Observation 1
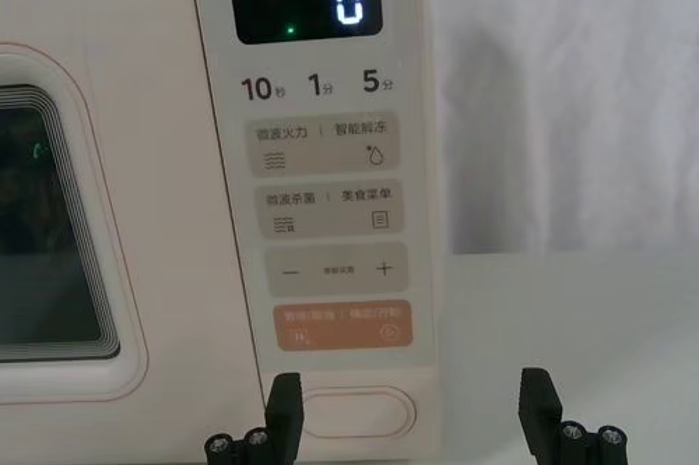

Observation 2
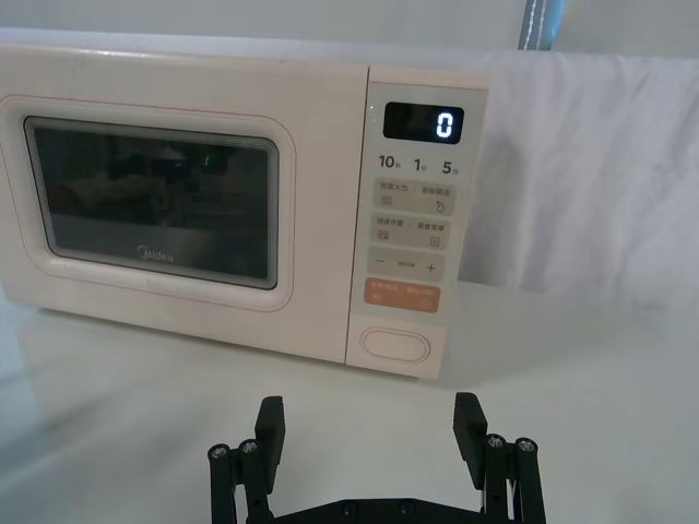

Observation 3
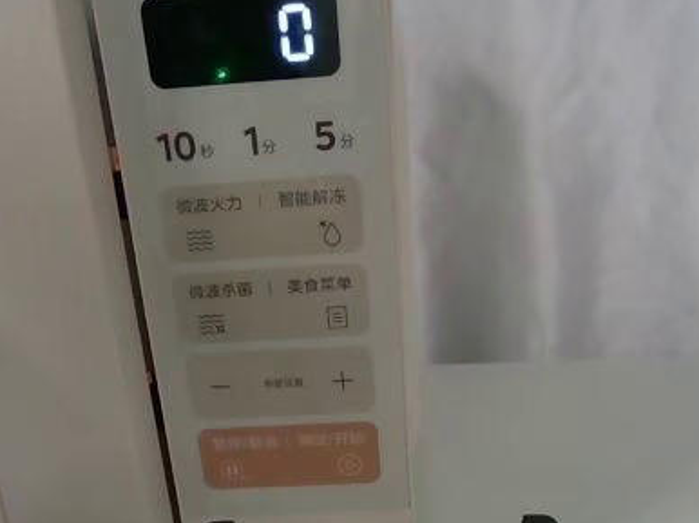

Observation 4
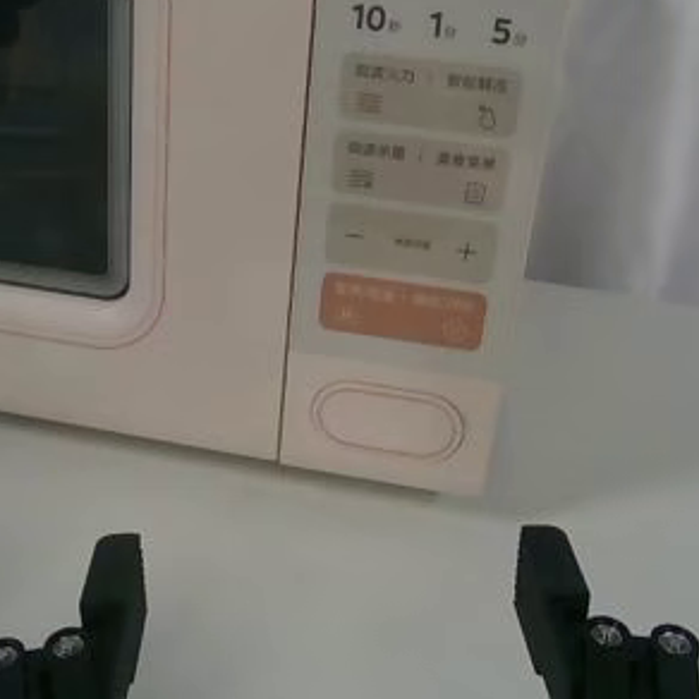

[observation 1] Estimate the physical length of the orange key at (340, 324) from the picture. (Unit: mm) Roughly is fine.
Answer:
About 58 millimeters
